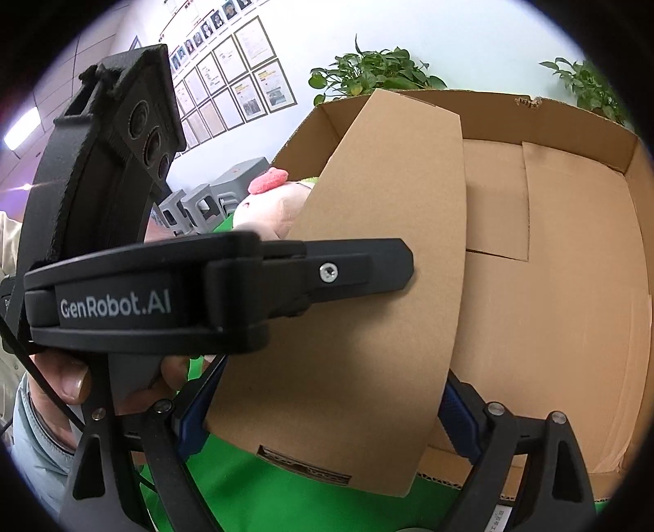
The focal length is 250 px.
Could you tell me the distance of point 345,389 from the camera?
0.279ft

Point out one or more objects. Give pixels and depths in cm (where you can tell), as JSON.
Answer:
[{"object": "wall", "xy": [233, 82], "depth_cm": 111.6}, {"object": "carton", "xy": [572, 287]}]

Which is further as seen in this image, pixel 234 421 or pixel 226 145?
pixel 226 145

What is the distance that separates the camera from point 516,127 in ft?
0.540

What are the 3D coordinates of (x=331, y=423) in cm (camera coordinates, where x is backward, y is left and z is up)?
(-8.0, -0.1, -5.2)

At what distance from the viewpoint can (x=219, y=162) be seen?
5.887 feet

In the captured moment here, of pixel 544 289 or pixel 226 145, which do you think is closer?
pixel 544 289

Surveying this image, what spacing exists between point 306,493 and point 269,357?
15.3cm

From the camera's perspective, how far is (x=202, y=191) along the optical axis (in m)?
1.915

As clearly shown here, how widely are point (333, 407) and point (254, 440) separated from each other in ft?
0.108

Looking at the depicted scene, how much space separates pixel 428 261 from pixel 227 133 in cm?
192.8

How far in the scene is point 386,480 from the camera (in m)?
0.070

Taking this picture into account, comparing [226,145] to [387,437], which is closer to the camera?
[387,437]

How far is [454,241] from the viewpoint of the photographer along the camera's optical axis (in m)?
0.108

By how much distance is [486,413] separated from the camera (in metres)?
0.067

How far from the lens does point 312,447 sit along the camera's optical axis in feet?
0.252

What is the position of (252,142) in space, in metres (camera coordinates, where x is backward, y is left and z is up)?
(-1.486, 0.527, 0.949)

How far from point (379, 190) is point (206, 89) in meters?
1.903
